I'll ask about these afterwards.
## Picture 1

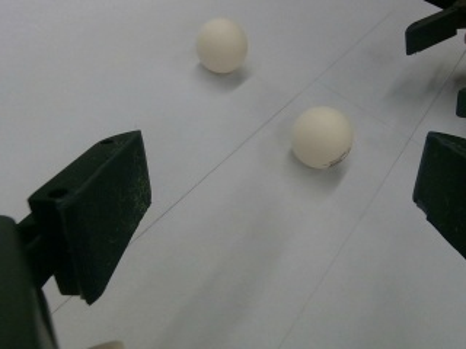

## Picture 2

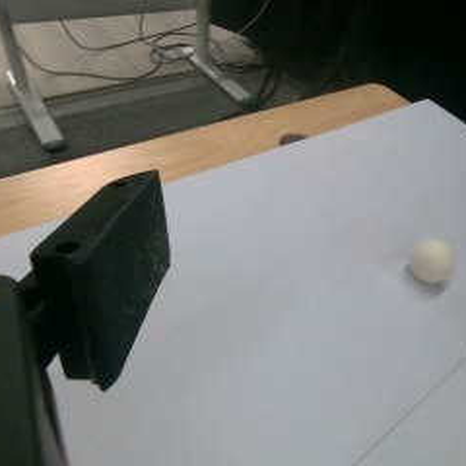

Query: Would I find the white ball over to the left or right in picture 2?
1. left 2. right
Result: 2. right
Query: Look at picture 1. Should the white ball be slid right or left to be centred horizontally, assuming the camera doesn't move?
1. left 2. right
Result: 1. left
